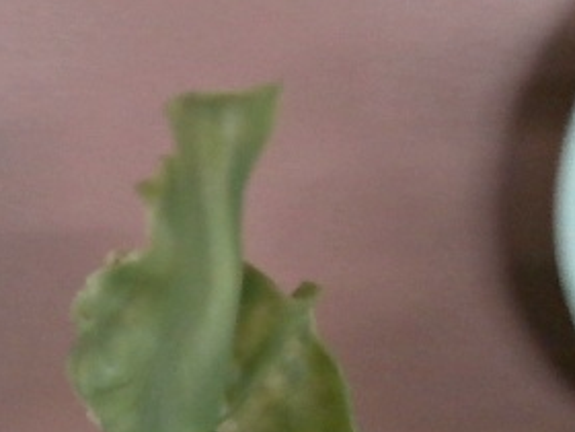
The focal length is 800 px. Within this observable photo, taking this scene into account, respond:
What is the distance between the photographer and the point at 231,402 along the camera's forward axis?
0.146 meters

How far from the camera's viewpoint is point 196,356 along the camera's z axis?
134 mm

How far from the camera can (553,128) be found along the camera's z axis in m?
0.280

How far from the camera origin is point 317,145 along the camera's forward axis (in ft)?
0.904

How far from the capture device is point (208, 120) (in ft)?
0.442

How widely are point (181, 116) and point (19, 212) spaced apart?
0.513ft

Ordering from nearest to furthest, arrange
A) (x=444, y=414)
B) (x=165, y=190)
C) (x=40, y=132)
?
(x=165, y=190), (x=40, y=132), (x=444, y=414)

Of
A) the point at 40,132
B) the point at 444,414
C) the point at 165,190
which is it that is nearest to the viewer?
the point at 165,190

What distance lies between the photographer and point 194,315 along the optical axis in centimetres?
13.4

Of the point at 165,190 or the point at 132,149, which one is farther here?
the point at 132,149

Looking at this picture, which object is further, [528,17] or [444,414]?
[444,414]

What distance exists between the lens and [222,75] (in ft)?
0.880

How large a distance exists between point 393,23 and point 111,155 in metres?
0.105

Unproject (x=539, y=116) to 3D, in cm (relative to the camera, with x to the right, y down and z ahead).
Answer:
(8.5, -3.4, 27.9)

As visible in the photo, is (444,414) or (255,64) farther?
(444,414)

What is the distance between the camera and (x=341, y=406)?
0.154 meters

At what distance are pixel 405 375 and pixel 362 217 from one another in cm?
6.1

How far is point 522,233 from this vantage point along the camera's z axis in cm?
28.7

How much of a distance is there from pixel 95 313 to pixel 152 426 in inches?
0.85

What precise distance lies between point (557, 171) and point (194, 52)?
0.132 metres

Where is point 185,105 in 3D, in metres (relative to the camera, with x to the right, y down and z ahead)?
(-0.018, -0.019, 0.138)

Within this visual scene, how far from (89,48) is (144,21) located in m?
0.021

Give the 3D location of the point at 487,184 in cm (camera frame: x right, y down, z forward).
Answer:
(6.9, -1.1, 28.3)
